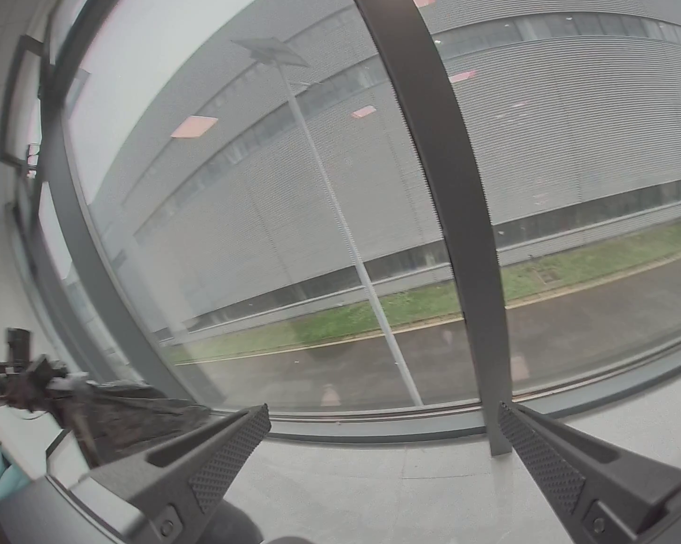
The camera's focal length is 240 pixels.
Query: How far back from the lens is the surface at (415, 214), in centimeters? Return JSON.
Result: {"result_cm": 49.4}
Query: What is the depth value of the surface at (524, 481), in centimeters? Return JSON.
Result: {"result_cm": 37.4}
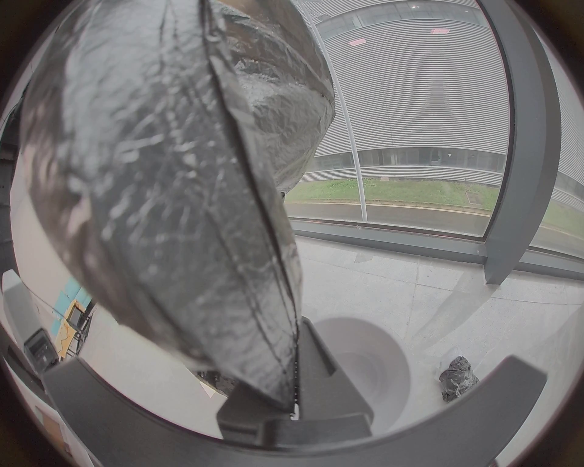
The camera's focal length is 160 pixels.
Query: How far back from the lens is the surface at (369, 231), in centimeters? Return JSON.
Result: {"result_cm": 61.9}
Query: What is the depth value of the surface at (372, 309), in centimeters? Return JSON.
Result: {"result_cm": 43.5}
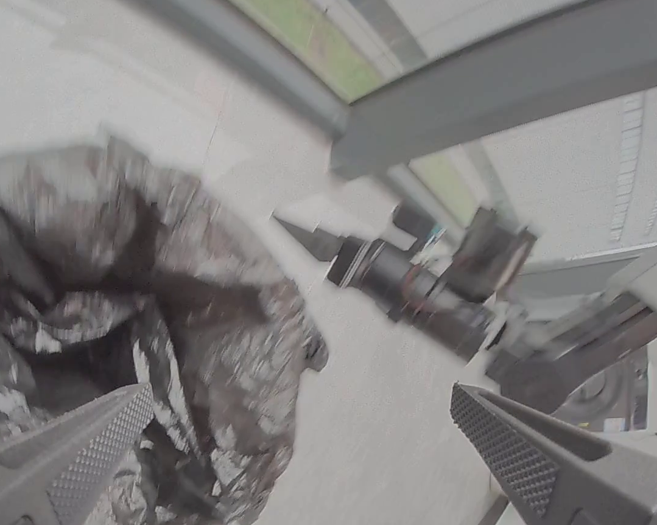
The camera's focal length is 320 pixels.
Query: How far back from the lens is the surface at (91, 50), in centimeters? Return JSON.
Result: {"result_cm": 30.0}
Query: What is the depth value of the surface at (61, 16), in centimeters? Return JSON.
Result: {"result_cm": 26.0}
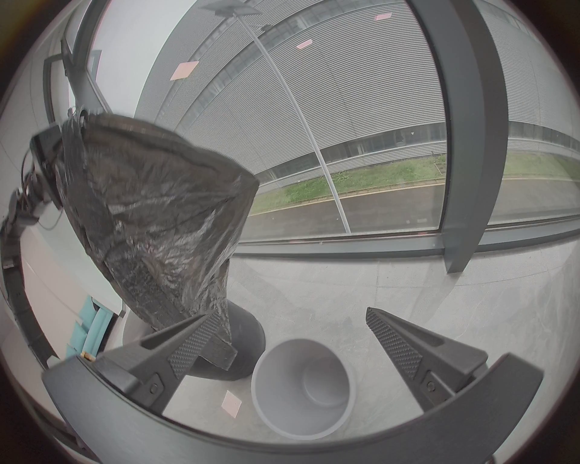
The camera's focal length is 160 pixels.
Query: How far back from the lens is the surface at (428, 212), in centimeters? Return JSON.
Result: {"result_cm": 44.9}
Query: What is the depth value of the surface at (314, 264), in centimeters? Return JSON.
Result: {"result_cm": 73.7}
